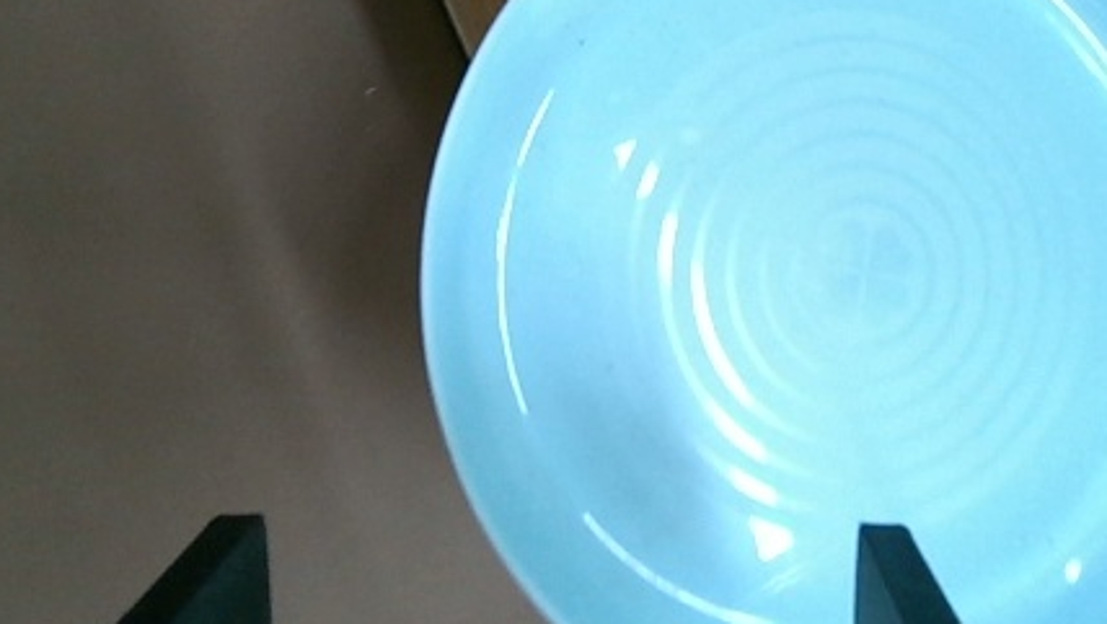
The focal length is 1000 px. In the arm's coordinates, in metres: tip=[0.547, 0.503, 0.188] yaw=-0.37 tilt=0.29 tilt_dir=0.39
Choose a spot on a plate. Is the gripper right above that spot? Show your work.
Plate: pixel (852, 267)
Going straight down, the gripper lands at: (548, 506)
Gap right in the picture ~ 0.066 m
Gap up in the picture ~ 0.045 m
Picture right, in the arm's axes = (cos(yaw), sin(yaw)) = (cos(-0.37), sin(-0.37)) = (0.932, -0.362)
Picture up, in the arm's axes = (-sin(yaw), cos(yaw)) = (0.362, 0.932)
Move = gap right * picture right + gap up * picture up = 0.066 * (0.932, -0.362) + 0.045 * (0.362, 0.932) = (0.078, 0.018) m
New position = tip + move = (0.547, 0.503) + (0.078, 0.018) = (0.625, 0.521) m
Length of the move = sqrt(0.078**2 + 0.018**2) = 0.080 m
Lined up (within 0.02 m)? 0.080 >= 0.02, so no
